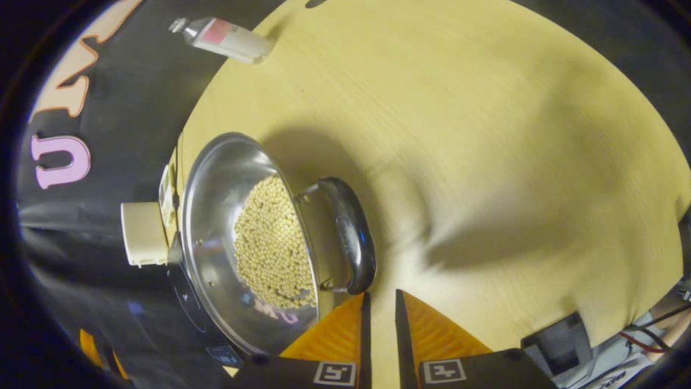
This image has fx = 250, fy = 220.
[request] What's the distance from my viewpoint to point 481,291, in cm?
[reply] 15.0 cm
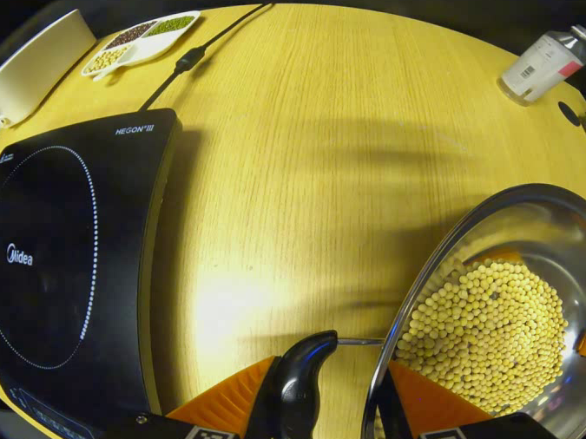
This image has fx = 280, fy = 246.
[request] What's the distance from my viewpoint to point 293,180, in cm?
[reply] 20.4 cm
